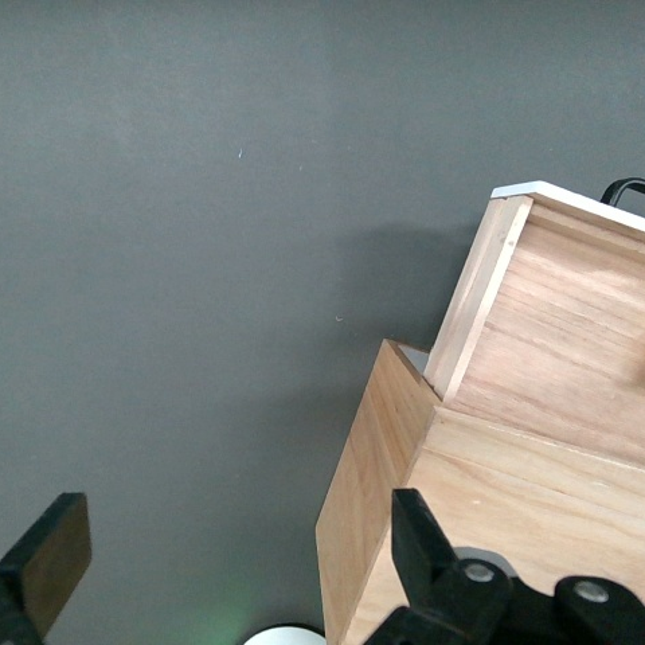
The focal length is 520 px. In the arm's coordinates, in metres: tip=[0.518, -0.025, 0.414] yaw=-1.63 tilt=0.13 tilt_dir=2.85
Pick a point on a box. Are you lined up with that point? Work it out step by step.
Box: at (487, 536)
Where the gripper would land: (277, 301)
Error right in the image ≈ 0.166 m
Error up in the image ≈ -0.154 m
Image right, in the arm's axes = (cos(yaw), sin(yaw)) = (cos(-1.63), sin(-1.63)) = (-0.059, -0.998)
Image up, in the arm's axes = (-sin(yaw), cos(yaw)) = (0.998, -0.059)
Move = error right × image right + error up × image up = 0.166 × (-0.059, -0.998) + (-0.154) × (0.998, -0.059) = (-0.163, -0.157) m
Target = tip + move = (0.518, -0.025) + (-0.163, -0.157) = (0.355, -0.182) m
Length of the move = √((-0.163)² + (-0.157)²) = 0.226 m
Lined up (within 0.02 m)? 0.226 ≥ 0.02, so no
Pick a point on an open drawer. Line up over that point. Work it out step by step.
Open drawer: at (589, 341)
Where the gripper would land: (277, 301)
Error right in the image ≈ 0.289 m
Error up in the image ≈ -0.025 m
Image right, in the arm's axes = (cos(yaw), sin(yaw)) = (cos(-1.63), sin(-1.63)) = (-0.059, -0.998)
Image up, in the arm's axes = (-sin(yaw), cos(yaw)) = (0.998, -0.059)
Move = error right × image right + error up × image up = 0.289 × (-0.059, -0.998) + (-0.025) × (0.998, -0.059) = (-0.042, -0.287) m
Target = tip + move = (0.518, -0.025) + (-0.042, -0.287) = (0.476, -0.312) m
Length of the move = √((-0.042)² + (-0.287)²) = 0.290 m
Lined up to begin with (within 0.02 m)? 0.290 ≥ 0.02, so no
